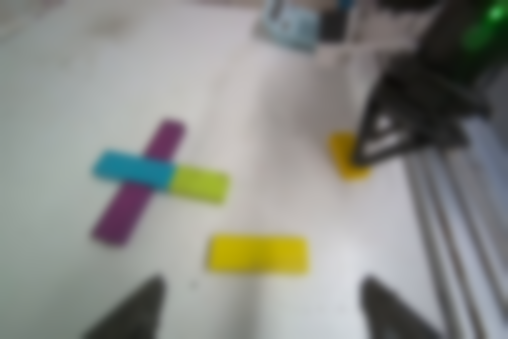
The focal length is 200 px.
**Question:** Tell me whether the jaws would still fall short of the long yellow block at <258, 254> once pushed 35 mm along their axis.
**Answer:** Yes.

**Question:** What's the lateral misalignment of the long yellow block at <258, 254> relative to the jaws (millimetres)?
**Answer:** 4 to the left

